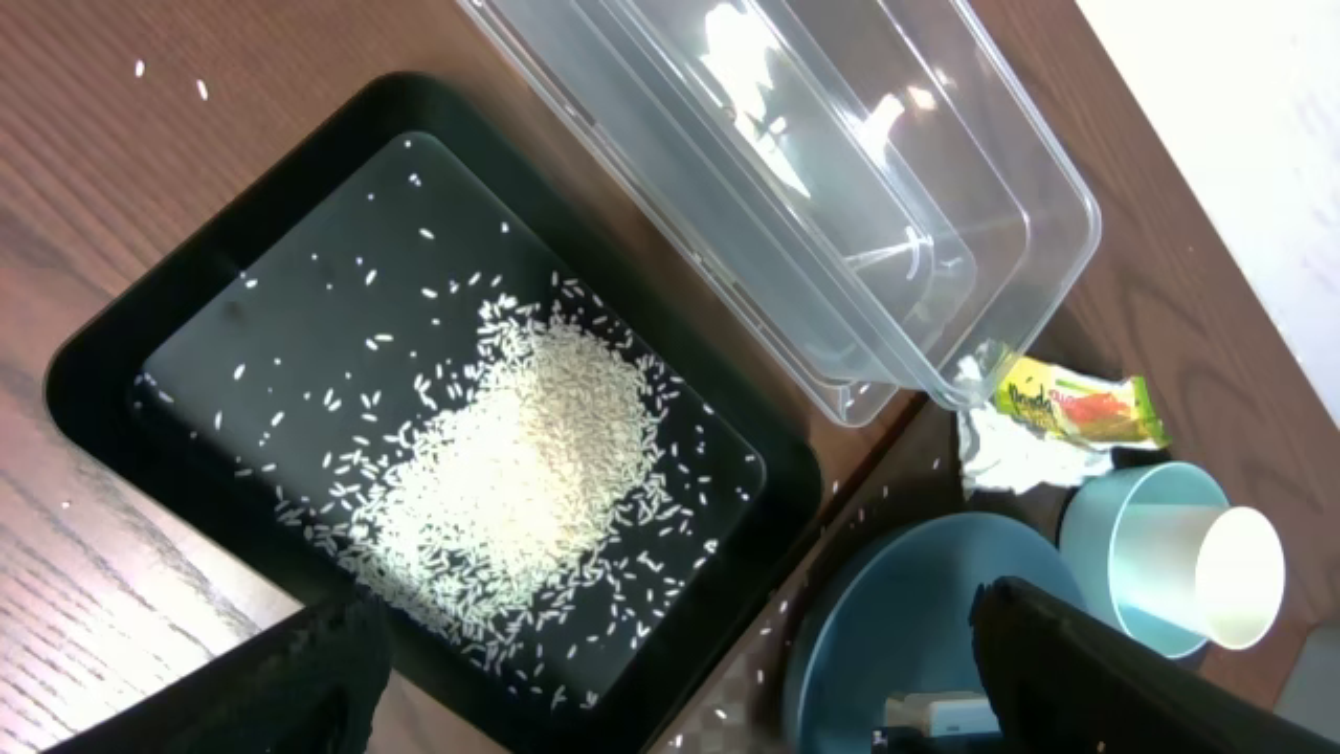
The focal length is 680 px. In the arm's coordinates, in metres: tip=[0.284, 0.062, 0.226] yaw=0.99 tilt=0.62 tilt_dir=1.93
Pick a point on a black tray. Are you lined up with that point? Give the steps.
Black tray: pixel (189, 321)
Where the gripper would land if lowered vertically: (476, 465)
Offset right in the image ≈ -0.112 m
Offset up in the image ≈ 0.060 m
Image right, in the arm's axes = (cos(yaw), sin(yaw)) = (cos(0.99), sin(0.99)) = (0.549, 0.836)
Image up, in the arm's axes = (-sin(yaw), cos(yaw)) = (-0.836, 0.549)
Move = offset right × image right + offset up × image up = -0.112 × (0.549, 0.836) + 0.060 × (-0.836, 0.549) = (-0.112, -0.061) m
Goal = tip + move = (0.284, 0.062) + (-0.112, -0.061) = (0.172, 0.001) m
Length of the move = √((-0.112)² + (-0.061)²) = 0.128 m
Lined up (within 0.02 m)? 0.128 ≥ 0.02, so no
